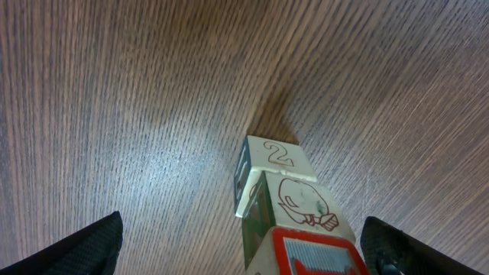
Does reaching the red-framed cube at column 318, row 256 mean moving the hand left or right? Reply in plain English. Confirmed: right.
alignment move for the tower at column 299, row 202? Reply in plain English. Needs 2.1 cm right and 1.2 cm up to point at the tower at column 299, row 202.
